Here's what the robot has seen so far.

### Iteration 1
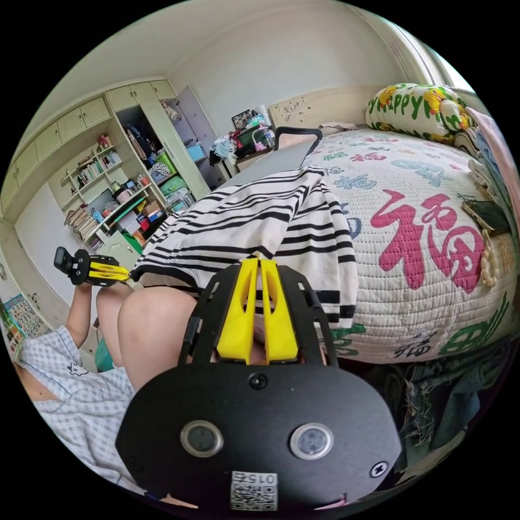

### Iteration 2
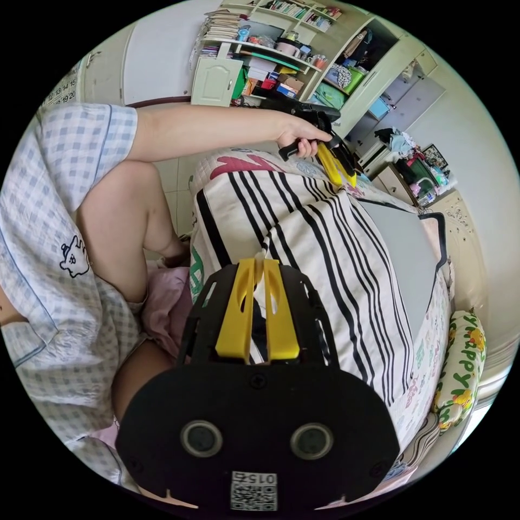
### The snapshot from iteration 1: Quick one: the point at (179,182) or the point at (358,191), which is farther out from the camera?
The point at (179,182)

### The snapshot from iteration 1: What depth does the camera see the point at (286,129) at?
~1.215 metres

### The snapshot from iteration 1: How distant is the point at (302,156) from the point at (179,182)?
~2.195 metres

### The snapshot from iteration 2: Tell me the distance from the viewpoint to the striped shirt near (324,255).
~0.206 metres

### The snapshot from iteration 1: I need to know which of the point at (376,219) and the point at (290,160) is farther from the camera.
The point at (290,160)

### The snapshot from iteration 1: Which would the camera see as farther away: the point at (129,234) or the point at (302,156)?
The point at (129,234)

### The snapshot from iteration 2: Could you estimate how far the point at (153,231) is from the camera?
~0.281 metres

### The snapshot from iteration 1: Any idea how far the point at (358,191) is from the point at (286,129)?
~1.608 metres

